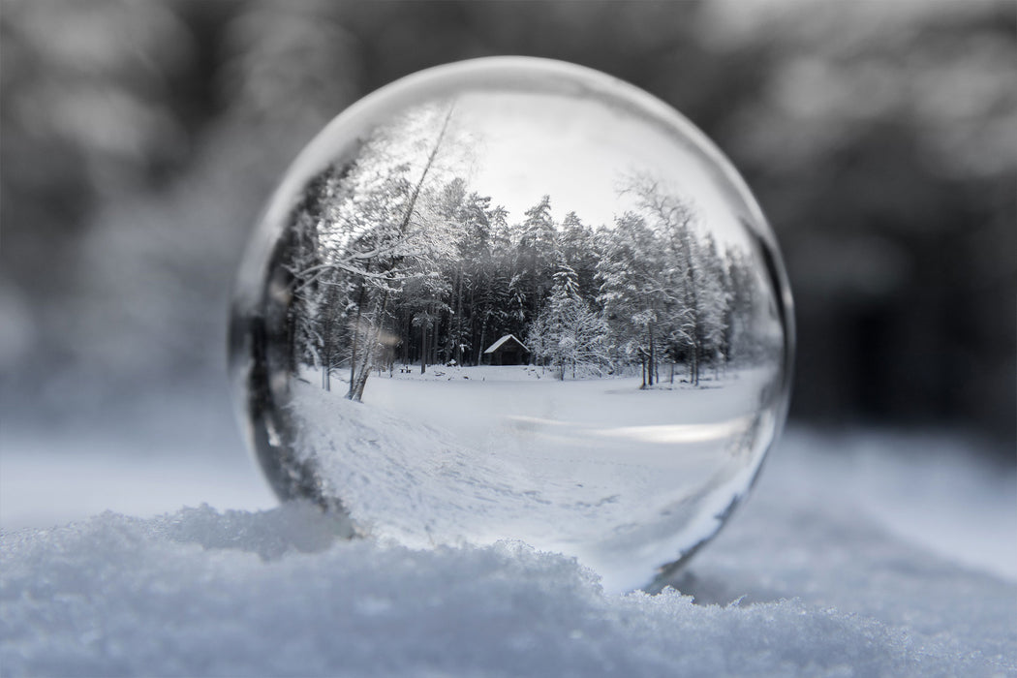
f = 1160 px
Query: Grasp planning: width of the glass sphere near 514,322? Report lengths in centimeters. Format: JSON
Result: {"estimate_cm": 8.0}
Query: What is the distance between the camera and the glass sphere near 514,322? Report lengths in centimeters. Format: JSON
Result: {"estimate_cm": 16.1}
